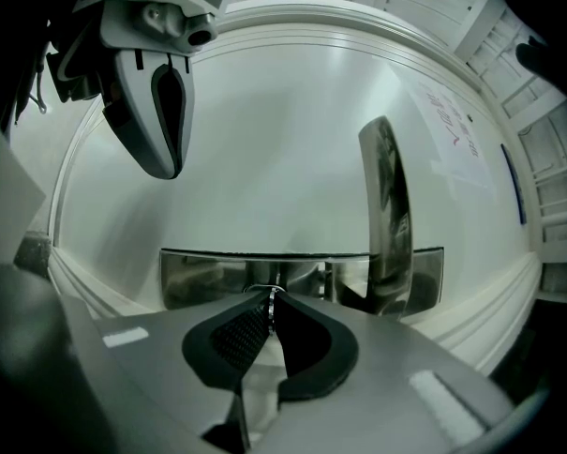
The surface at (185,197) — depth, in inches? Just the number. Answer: 5.5
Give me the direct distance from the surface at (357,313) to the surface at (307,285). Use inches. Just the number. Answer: 1.9
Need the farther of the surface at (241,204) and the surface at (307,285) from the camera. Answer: surface at (241,204)
